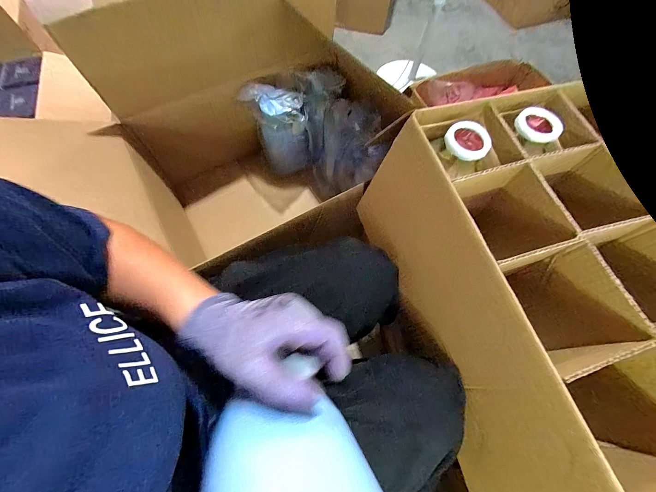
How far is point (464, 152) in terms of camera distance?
38.0 centimetres

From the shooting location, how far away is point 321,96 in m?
0.774

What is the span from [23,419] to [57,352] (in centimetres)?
3.9

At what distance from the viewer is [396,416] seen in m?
0.332

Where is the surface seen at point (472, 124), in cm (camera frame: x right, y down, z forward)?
(19.2, -16.1, 37.5)

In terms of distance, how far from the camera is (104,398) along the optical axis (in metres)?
0.172

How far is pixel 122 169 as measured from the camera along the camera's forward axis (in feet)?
2.308

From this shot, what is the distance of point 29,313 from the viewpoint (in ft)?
0.578

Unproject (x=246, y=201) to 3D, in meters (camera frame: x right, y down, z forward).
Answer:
(-0.263, -0.141, 0.905)

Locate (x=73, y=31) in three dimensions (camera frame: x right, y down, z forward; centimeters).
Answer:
(-46.3, -38.9, 51.2)

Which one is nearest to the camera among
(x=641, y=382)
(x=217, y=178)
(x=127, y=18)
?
(x=641, y=382)

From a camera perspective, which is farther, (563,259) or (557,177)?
(557,177)

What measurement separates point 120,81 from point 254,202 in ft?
1.396

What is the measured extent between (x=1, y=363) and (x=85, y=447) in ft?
0.206

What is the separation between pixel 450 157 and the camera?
0.394 meters

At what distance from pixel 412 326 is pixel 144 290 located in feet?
1.159

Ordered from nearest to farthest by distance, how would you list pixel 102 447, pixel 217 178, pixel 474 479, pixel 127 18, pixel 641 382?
pixel 102 447 < pixel 641 382 < pixel 474 479 < pixel 127 18 < pixel 217 178

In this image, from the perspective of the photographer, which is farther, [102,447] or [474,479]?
[474,479]

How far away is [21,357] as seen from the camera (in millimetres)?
158

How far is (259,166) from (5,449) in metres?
0.965

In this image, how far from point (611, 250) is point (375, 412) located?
393 mm

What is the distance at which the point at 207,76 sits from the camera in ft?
2.372

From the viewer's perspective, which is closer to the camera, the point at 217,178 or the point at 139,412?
the point at 139,412
